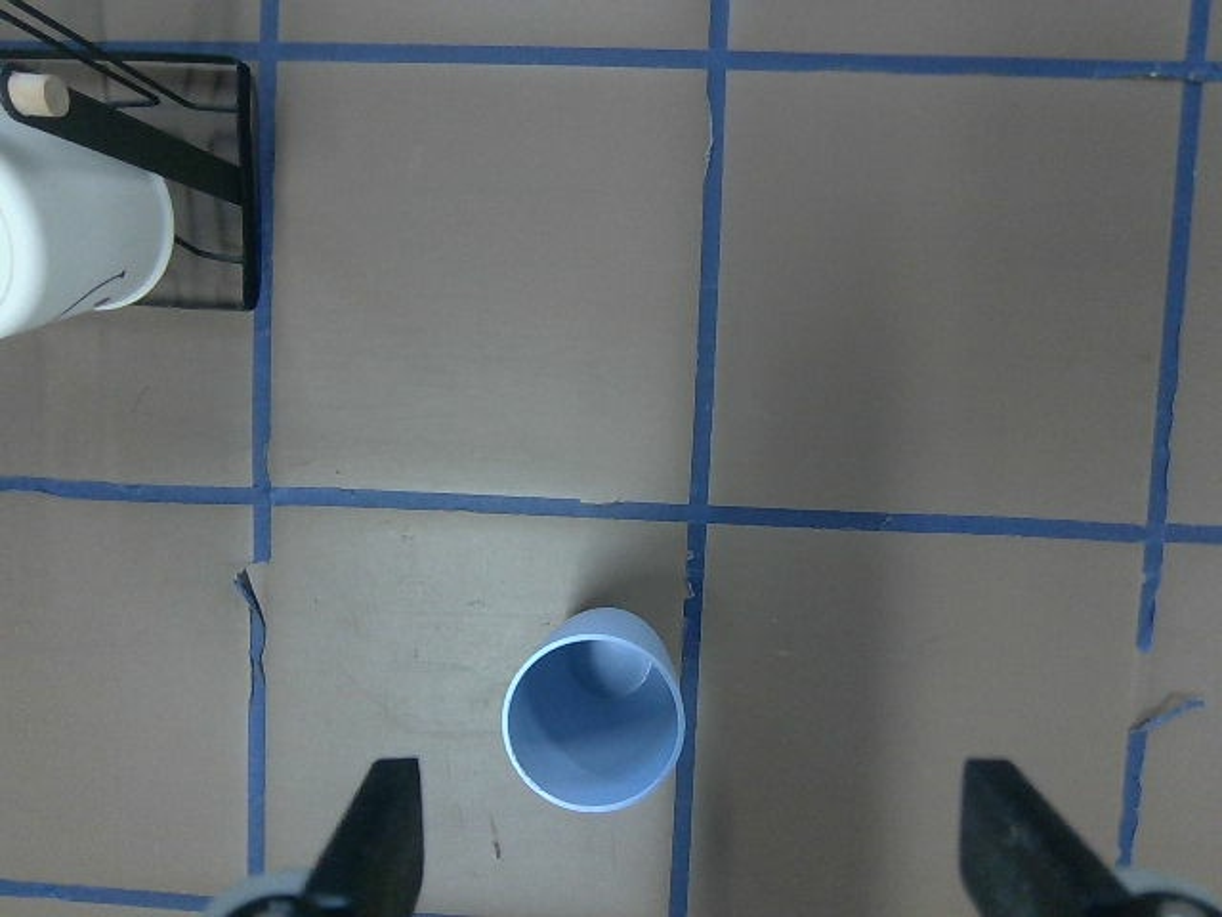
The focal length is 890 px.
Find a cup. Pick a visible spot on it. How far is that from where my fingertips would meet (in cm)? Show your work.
Where the fingertips would meet: pixel (684, 779), depth: about 16.0 cm
Cup: pixel (592, 715), depth: about 47.1 cm
Ahead = object depth - fingertip depth = 47.1 - 16.0 = 31.1 cm
Right of the fingertips: about -2.5 cm
Down from the fingertips: about 7.7 cm
Total distance = sqrt(ahead^2 + right^2 + down^2) = sqrt(31.1^2 + (-2.5)^2 + 7.7^2) = 32.1 cm
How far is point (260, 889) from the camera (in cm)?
50.2
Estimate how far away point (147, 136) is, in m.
0.377
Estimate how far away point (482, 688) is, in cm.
49.2
